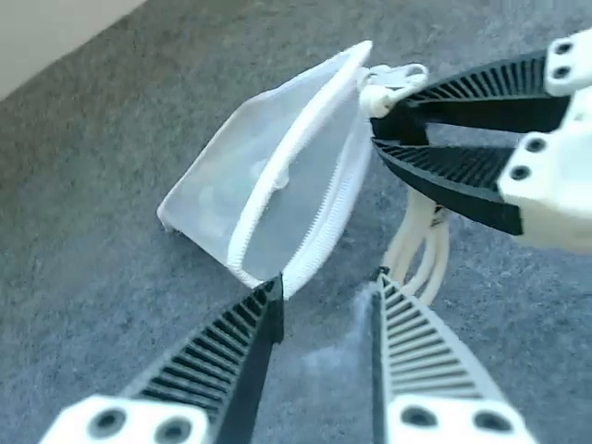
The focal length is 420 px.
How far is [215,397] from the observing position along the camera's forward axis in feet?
0.28

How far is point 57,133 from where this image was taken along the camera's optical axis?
41.6cm

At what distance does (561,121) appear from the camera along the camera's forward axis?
0.14m

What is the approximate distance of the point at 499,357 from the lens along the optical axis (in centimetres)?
26.3

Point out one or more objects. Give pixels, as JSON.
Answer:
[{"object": "cord", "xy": [418, 244]}]

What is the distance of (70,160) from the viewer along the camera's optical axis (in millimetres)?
401

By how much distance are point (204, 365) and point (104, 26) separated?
0.47 metres

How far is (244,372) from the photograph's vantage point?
0.10 m

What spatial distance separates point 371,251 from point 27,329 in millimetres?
296

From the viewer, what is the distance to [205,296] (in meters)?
0.32

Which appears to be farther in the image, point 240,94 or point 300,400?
point 240,94

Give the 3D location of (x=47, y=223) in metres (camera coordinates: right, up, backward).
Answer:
(-0.226, 0.002, -0.386)

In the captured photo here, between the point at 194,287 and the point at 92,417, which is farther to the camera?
the point at 194,287

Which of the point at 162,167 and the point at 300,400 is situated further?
the point at 162,167

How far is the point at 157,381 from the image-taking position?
88 mm

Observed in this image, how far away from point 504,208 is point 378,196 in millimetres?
189

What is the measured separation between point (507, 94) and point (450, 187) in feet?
0.14

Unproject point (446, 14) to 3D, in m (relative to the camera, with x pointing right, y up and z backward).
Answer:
(0.127, 0.176, -0.349)
